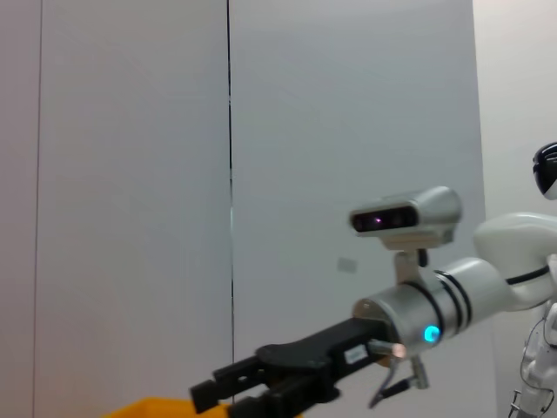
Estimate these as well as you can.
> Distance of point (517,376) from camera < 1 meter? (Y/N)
N.
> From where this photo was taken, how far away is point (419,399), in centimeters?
77.5 centimeters.
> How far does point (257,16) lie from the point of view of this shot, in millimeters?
905 millimeters.
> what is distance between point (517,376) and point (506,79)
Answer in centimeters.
127.3 centimeters.
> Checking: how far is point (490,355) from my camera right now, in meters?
0.749 meters.
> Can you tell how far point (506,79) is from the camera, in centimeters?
232.3 centimeters.
